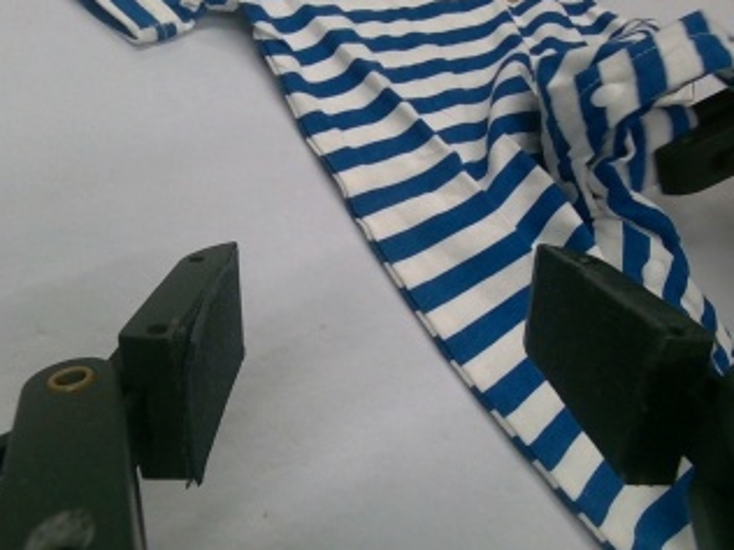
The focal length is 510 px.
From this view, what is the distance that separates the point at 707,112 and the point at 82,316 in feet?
0.740

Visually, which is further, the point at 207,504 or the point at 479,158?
the point at 479,158

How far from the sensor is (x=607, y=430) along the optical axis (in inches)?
3.24

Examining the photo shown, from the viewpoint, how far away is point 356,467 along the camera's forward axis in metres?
0.133

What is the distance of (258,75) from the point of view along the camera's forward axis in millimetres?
192

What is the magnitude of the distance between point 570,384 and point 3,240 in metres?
0.138

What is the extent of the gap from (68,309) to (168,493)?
52mm

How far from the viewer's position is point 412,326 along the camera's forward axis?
0.163 m

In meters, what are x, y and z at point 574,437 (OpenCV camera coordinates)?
(0.066, 0.052, 0.165)

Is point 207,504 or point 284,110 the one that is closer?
point 207,504

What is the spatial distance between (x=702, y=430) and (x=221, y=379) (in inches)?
2.88

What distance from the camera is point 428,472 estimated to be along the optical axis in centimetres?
14.1

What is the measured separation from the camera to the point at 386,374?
15.1cm

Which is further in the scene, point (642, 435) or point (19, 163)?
point (19, 163)

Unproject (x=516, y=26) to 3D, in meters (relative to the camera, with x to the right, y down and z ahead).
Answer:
(0.081, -0.136, 0.279)

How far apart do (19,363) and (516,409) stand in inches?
5.44

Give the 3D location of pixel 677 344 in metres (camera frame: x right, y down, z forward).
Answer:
(0.042, 0.010, 0.071)

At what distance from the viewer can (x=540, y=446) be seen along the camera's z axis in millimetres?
156

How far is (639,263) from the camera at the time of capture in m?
0.206

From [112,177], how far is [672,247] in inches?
8.19

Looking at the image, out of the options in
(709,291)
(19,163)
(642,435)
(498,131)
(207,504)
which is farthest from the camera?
(709,291)

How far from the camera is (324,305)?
0.154m

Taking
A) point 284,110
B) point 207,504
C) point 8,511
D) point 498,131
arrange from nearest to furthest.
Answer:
point 8,511 → point 207,504 → point 284,110 → point 498,131
